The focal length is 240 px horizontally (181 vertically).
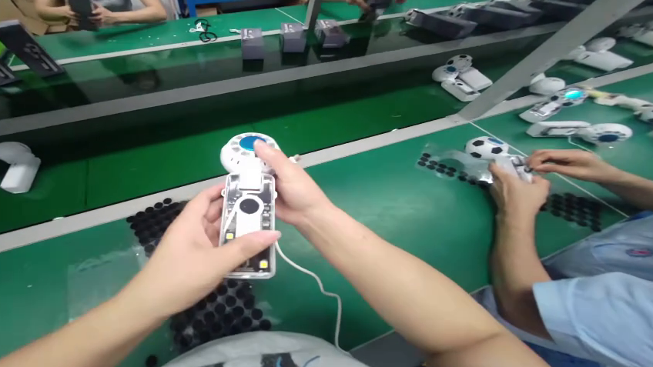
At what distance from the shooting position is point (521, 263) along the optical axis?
1.633 feet

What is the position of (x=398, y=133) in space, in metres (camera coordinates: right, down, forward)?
(0.178, -0.178, 0.691)

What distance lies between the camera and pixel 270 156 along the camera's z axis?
217 millimetres

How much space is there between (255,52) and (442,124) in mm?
667

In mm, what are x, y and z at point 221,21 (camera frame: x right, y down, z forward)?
(-452, -982, 870)

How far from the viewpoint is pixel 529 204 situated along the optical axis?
54.8cm

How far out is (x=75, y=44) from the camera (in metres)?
0.738

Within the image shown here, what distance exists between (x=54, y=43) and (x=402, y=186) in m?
1.667

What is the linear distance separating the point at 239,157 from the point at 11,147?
0.604 metres

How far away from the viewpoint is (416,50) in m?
0.987

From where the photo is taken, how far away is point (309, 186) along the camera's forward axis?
24.5 cm

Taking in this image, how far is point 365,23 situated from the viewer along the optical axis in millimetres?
1250

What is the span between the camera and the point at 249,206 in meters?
0.201

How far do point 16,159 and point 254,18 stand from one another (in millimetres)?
1198

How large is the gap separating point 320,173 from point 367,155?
13.9 centimetres

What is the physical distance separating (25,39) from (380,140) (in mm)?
1070

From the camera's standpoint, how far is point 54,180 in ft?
1.261

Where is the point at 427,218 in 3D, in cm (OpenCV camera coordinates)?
(17.8, 8.2, 55.9)
